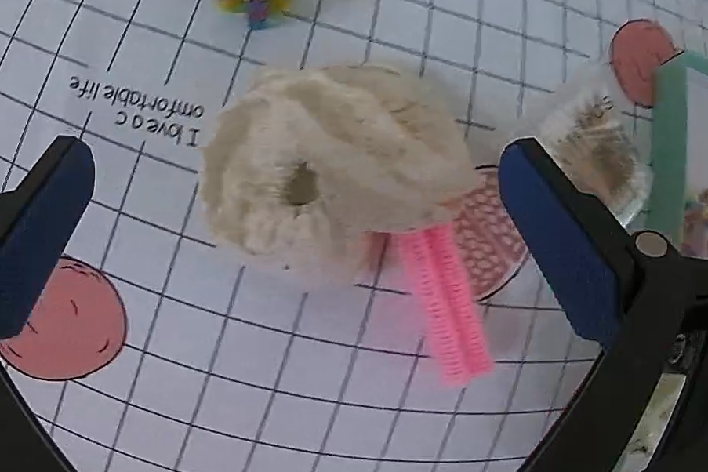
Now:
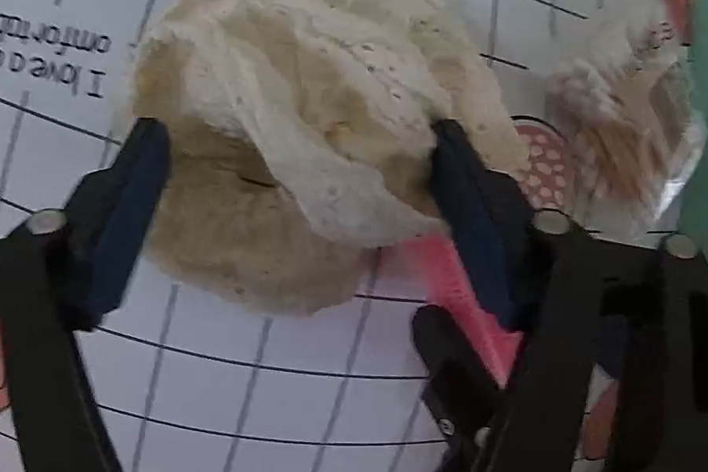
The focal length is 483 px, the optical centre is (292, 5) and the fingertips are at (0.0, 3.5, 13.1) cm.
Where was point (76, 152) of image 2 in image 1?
[179, 182]
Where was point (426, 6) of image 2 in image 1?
[415, 91]
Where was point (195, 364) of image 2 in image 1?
[250, 331]
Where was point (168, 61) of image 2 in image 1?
[246, 122]
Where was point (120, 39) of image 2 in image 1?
[210, 108]
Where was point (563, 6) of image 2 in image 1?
[531, 84]
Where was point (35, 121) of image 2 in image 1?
[149, 161]
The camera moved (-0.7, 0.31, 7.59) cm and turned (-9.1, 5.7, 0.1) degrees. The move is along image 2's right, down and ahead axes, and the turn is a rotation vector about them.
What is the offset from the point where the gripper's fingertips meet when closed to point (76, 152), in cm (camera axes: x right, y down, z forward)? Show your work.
In image 1: (179, 182)
Lens distortion: too large to triangulate
Depth by eye ≈ 12.7 cm
Right of the camera ≈ -6.3 cm
Down from the camera ≈ 4.3 cm
Offset = (right, down, depth) - fingertips = (-6.3, 4.3, 12.7) - (0.0, 3.5, 13.1) = (-6.3, 0.8, -0.4) cm
Between the fingers? no
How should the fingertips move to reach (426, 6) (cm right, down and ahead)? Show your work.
In image 1: (415, 91)
Lens distortion: small
With the camera's turn undone = (415, 91) rotated by (9.1, -5.7, -0.1) degrees = (363, 12)
Shift in x = 363 - 426 = -63 px
Pixels from centre = 363 - 292 = 71 px
Depth = (focal length * move right - pixels from centre * move ahead) / shift = (483 * (-0.7) - 71 * 7.59) / (-63) = (-338.1 - 538.89) / (-63) = -876.99 / (-63) = 13.9 cm
Right of the camera = (x - centre x) * depth / focal length = (426 - 292) * 13.9 / 483 = 3.9 cm
Down from the camera = (y - centre y) * depth / focal length = (6 - 5) * 13.9 / 483 = 0.0 cm
Offset = (right, down, depth) - fingertips = (3.9, 0.0, 13.9) - (0.0, 3.5, 13.1) = (3.9, -3.5, 0.8) cm
Between the fingers? no
